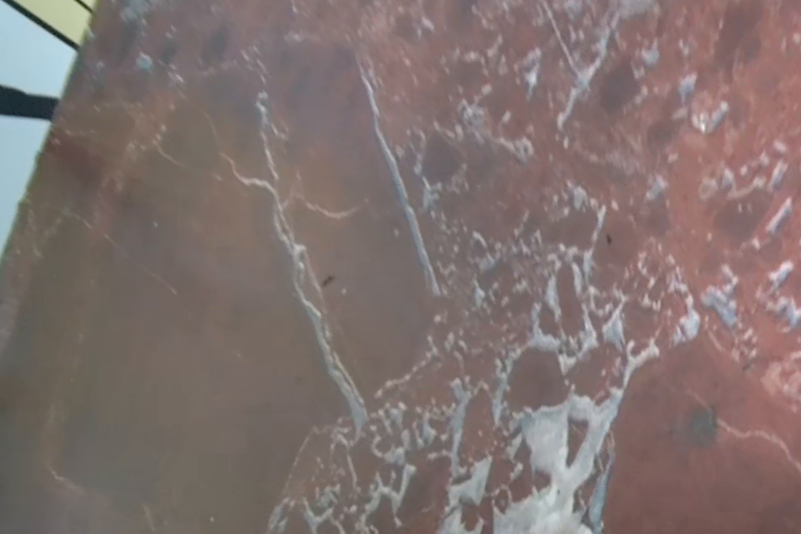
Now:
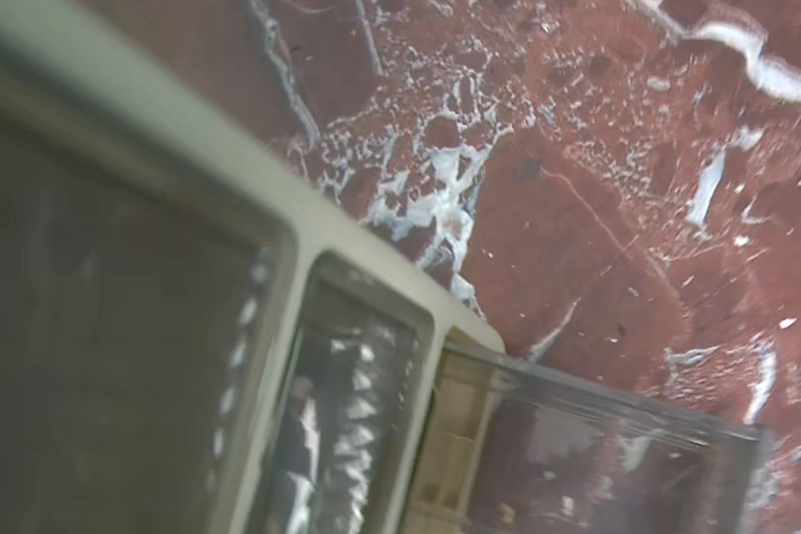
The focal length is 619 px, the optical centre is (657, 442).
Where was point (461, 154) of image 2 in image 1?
[571, 414]
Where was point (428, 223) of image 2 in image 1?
out of view
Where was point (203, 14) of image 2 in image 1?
[230, 259]
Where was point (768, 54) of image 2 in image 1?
out of view
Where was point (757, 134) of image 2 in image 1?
out of view
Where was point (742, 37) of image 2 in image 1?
out of view
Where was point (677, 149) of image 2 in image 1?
out of view
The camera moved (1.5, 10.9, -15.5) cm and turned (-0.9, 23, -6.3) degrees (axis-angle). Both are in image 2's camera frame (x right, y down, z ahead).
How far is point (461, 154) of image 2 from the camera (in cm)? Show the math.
Match in image 1: (571, 414)
Lens distortion: small, but non-square pixels can throw off triangulation
Estimated depth ≈ 28.0 cm
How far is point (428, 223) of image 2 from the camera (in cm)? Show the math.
Match in image 1: out of view, so can't triangulate
Estimated depth ≈ 28.0 cm
